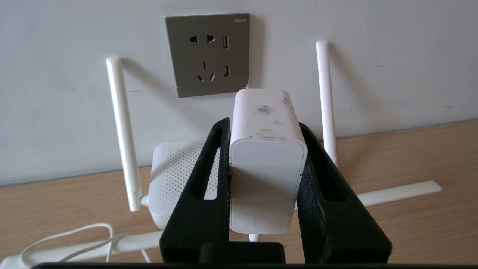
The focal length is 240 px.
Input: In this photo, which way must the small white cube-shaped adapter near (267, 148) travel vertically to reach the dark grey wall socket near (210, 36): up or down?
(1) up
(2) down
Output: (1) up
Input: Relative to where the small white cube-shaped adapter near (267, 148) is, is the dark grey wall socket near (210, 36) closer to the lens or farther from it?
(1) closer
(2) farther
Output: (2) farther
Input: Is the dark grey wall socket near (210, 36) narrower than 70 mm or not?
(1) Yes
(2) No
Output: (2) No
